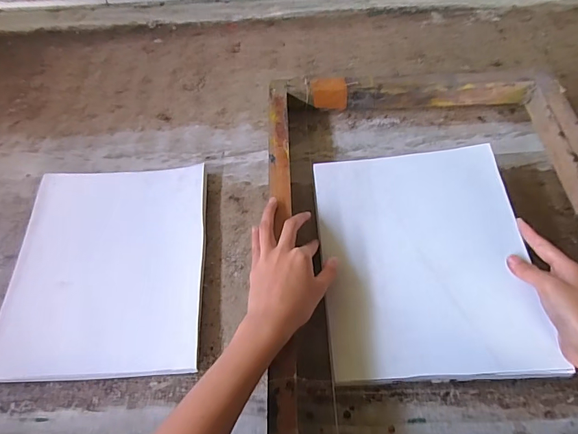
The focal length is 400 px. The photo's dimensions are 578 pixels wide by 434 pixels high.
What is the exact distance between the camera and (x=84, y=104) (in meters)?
0.645

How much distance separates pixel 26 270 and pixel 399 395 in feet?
1.462

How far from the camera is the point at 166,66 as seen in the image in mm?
688

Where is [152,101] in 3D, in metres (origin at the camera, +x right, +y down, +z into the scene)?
(-0.226, -0.192, 0.647)

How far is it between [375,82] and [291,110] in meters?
0.127

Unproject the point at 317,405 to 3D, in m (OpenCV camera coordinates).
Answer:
(0.028, 0.189, 0.405)

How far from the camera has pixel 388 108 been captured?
2.042ft

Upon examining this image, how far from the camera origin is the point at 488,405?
40.5cm

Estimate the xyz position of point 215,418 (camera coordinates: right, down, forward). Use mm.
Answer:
(-57, 154, 303)

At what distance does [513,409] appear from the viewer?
1.320 feet

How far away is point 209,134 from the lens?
603 mm

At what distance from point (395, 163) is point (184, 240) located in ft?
0.923

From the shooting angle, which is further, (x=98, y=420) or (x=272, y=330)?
(x=98, y=420)

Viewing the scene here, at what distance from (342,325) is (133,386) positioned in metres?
0.231

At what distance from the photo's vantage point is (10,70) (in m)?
0.683

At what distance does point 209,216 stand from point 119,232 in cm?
11.5

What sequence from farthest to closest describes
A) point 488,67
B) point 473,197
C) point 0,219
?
point 488,67
point 0,219
point 473,197

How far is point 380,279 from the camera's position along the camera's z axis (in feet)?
1.491

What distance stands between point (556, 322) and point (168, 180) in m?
0.457

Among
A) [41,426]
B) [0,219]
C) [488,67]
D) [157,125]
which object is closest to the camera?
[41,426]

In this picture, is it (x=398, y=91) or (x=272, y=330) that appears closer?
(x=272, y=330)

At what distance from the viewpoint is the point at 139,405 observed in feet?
1.328

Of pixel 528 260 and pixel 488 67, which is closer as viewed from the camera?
pixel 528 260
